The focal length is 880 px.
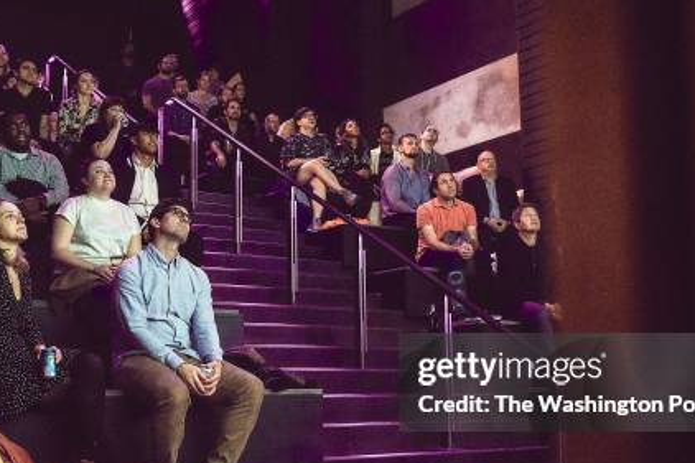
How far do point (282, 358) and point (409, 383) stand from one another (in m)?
0.73

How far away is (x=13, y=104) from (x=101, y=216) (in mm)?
2543

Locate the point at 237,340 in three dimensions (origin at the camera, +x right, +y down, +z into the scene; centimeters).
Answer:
(-58, 57, 464)

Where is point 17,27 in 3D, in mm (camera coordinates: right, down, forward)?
(-4607, -2848, 12286)

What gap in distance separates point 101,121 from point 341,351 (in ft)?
7.58

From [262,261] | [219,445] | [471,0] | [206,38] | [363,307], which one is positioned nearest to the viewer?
[219,445]

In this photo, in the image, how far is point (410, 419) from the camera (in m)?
4.70

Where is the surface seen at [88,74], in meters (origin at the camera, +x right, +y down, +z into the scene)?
(-2.02, -1.22, 6.86)

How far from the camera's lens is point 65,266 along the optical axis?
4229mm

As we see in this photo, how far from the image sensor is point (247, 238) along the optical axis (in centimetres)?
665

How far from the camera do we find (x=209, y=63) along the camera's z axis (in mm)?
13059

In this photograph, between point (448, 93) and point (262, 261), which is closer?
point (262, 261)

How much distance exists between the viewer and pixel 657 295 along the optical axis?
605 mm

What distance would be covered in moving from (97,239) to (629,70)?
159 inches

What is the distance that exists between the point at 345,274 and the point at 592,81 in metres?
5.67

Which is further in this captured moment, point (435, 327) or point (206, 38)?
point (206, 38)

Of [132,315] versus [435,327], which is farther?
[435,327]

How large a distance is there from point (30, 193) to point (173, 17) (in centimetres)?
884

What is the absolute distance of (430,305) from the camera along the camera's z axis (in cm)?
581

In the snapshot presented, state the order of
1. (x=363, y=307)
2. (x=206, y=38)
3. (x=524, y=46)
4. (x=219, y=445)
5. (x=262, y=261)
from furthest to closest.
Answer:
(x=206, y=38) → (x=524, y=46) → (x=262, y=261) → (x=363, y=307) → (x=219, y=445)

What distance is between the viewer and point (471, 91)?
961cm

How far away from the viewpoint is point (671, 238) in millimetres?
602

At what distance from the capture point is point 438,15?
10419mm
